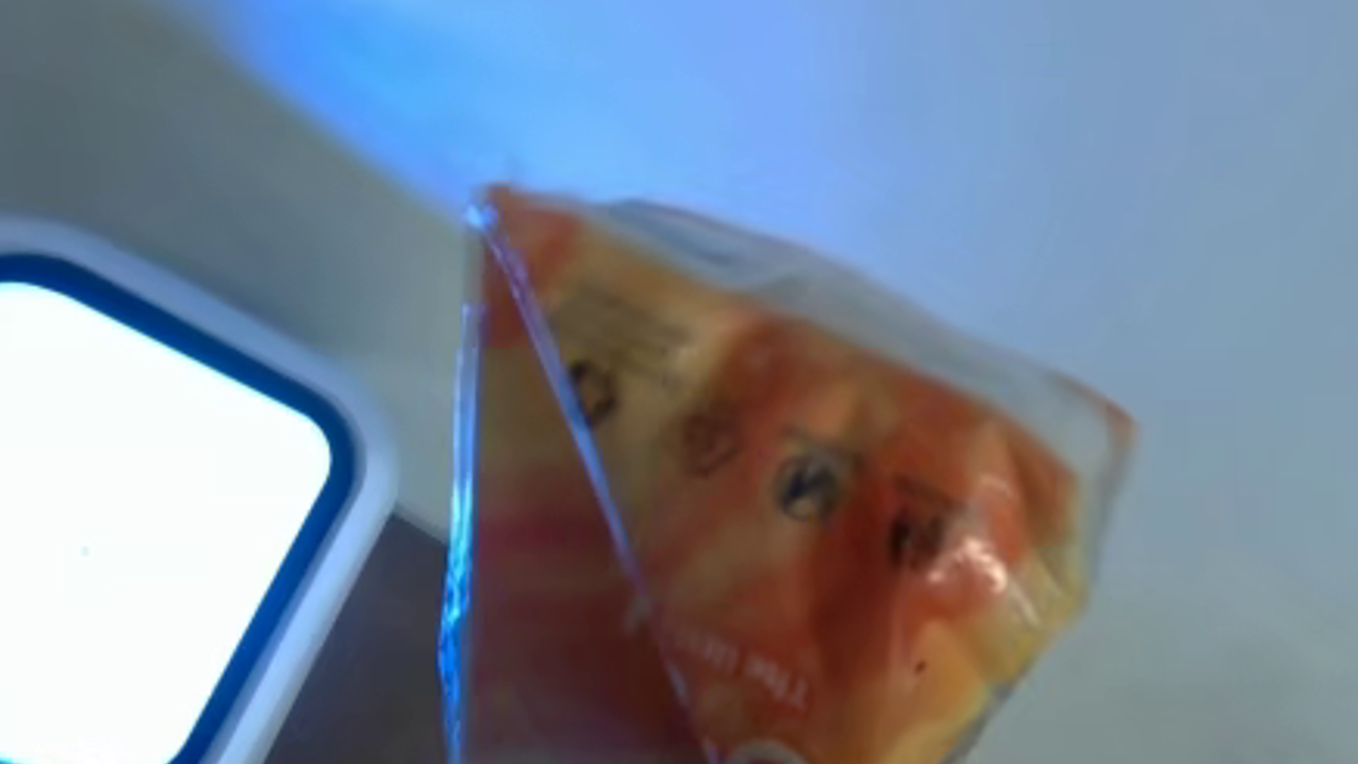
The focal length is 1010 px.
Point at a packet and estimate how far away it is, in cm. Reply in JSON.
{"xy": [784, 489], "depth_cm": 7.7}
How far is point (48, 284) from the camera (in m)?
0.18
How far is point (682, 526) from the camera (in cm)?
7.8
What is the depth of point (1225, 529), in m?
0.23
